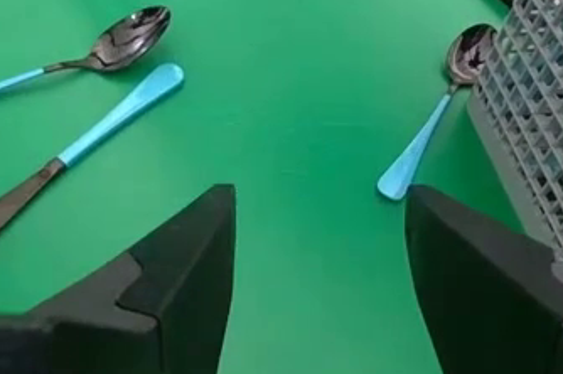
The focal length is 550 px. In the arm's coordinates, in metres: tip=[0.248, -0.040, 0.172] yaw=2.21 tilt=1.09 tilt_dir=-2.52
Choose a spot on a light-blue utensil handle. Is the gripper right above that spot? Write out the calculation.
Light-blue utensil handle: at (164, 78)
Going straight down, the gripper lands: below the image
Gap right in the image ≈ -0.079 m
Gap up in the image ≈ 0.205 m
Image right, in the arm's axes = (cos(yaw), sin(yaw)) = (cos(2.21), sin(2.21)) = (-0.597, 0.803)
Image up, in the arm's axes = (-sin(yaw), cos(yaw)) = (-0.803, -0.597)
Move = gap right * image right + gap up * image up = -0.079 * (-0.597, 0.803) + 0.205 * (-0.803, -0.597) = (-0.117, -0.186) m
Goal = tip + move = (0.248, -0.040) + (-0.117, -0.186) = (0.131, -0.226) m
Distance to move = sqrt((-0.117)^2 + (-0.186)^2) = 0.220 m
Lined up (within 0.02 m)? 0.220 >= 0.02, so no
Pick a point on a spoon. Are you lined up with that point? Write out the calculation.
Spoon: at (123, 44)
Going straight down, the gripper lands: below the image
Gap right in the image ≈ -0.107 m
Gap up in the image ≈ 0.219 m
Image right, in the arm's axes = (cos(yaw), sin(yaw)) = (cos(2.21), sin(2.21)) = (-0.597, 0.803)
Image up, in the arm's axes = (-sin(yaw), cos(yaw)) = (-0.803, -0.597)
Move = gap right * image right + gap up * image up = -0.107 * (-0.597, 0.803) + 0.219 * (-0.803, -0.597) = (-0.112, -0.217) m
Goal = tip + move = (0.248, -0.040) + (-0.112, -0.217) = (0.136, -0.257) m
Distance to move = sqrt((-0.112)^2 + (-0.217)^2) = 0.244 m
Lined up (within 0.02 m)? 0.244 >= 0.02, so no
